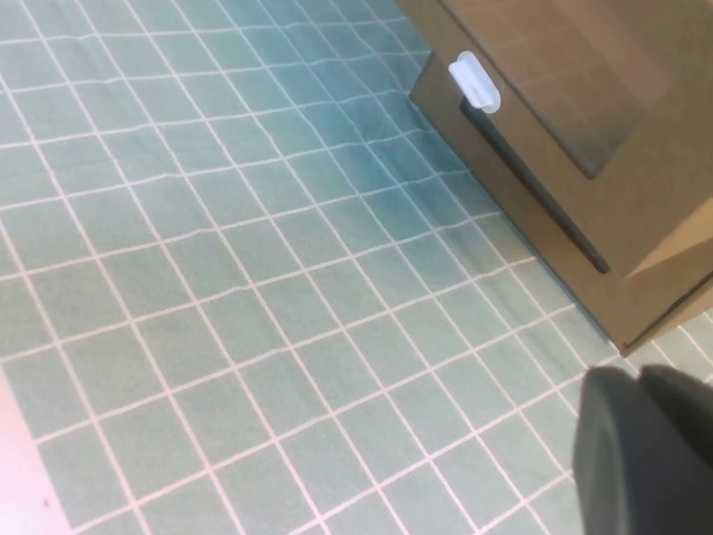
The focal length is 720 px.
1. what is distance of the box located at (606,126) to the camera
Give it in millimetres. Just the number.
383
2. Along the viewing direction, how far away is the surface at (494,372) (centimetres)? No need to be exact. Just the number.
48
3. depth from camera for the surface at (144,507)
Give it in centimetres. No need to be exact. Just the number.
35
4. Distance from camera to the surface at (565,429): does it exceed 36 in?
no
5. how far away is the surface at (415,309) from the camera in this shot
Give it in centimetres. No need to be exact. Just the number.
49
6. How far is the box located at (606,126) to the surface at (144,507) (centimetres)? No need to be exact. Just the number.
30
